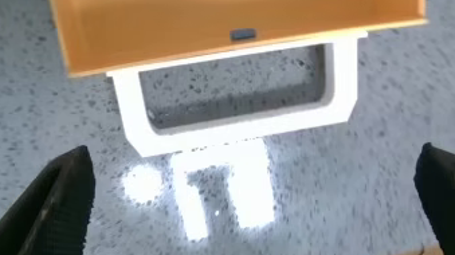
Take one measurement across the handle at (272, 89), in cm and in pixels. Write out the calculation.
True size: about 14.5 cm
Opposite edges: (121, 115), (357, 75)
Apparent size = sqrt((357 - 121)^2 + (115 - 75)^2) = 239 px
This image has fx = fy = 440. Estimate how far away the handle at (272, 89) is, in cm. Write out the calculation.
Distance = focal length * true size / apparent size = 440 * 14.5 / 239 = 26.7 cm
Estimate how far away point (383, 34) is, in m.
0.30
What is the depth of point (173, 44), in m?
0.27
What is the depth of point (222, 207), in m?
0.32
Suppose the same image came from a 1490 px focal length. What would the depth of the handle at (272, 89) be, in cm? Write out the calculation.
Distance = focal length * true size / apparent size = 1490 * 14.5 / 239 = 90.4 cm
